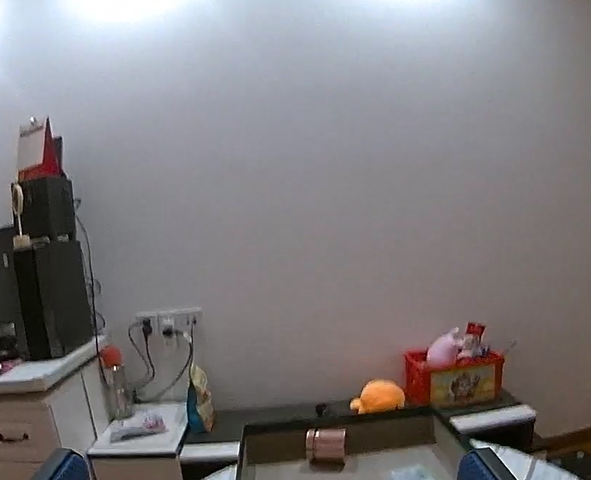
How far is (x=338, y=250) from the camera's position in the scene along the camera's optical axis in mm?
1582

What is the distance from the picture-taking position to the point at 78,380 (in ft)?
3.966

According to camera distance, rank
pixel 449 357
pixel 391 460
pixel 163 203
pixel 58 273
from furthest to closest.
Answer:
1. pixel 163 203
2. pixel 449 357
3. pixel 58 273
4. pixel 391 460

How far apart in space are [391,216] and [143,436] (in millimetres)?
1141

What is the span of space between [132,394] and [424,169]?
4.515 ft

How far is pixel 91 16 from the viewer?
1.549m

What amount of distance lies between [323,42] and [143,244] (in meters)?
1.013

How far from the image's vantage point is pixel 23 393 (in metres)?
0.993

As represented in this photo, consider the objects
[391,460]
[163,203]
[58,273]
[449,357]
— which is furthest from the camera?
[163,203]

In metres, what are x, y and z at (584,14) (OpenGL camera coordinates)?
(1.442, 1.215, -1.687)

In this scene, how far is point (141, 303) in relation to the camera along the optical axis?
1.539 metres

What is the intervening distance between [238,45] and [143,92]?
15.53 inches

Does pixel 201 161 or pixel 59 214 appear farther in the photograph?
pixel 201 161

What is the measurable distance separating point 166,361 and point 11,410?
0.633 meters

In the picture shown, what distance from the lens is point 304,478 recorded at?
19.91 inches

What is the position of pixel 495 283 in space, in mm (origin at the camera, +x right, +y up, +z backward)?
(786, -143, -1621)

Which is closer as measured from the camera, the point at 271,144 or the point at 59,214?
the point at 59,214

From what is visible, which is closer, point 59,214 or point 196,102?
point 59,214

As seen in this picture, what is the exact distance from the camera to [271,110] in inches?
62.14

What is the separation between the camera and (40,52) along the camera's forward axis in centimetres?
153.5

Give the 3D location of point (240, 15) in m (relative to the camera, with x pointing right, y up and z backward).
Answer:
(-0.197, 0.891, -1.581)

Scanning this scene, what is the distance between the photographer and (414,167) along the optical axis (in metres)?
1.608

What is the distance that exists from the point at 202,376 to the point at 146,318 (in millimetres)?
299
